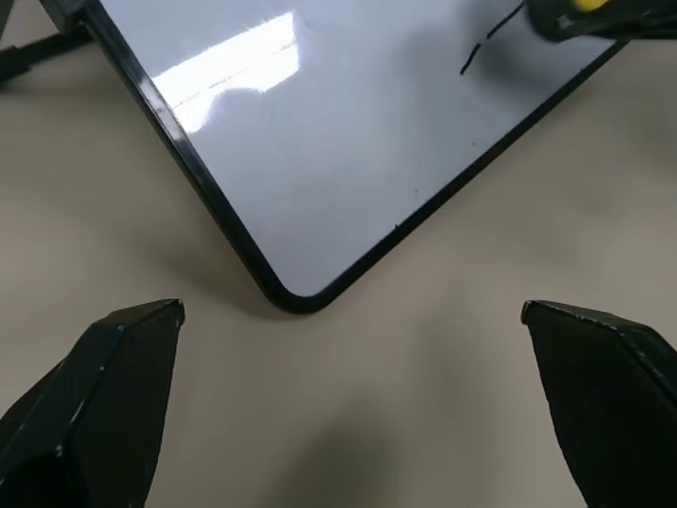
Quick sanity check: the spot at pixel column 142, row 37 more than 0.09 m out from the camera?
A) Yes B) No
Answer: A
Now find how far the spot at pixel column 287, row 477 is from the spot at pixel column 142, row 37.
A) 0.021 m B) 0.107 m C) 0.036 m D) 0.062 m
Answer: B
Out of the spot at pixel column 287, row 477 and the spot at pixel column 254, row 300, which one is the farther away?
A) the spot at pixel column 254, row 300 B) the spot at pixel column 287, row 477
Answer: A
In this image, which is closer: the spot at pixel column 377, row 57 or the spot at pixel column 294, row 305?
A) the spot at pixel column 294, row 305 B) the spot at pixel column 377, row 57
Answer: A
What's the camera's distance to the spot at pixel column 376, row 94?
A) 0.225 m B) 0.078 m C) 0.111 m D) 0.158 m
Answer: D
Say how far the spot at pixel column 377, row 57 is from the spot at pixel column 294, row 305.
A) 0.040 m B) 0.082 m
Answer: B
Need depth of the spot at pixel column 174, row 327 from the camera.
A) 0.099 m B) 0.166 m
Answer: A
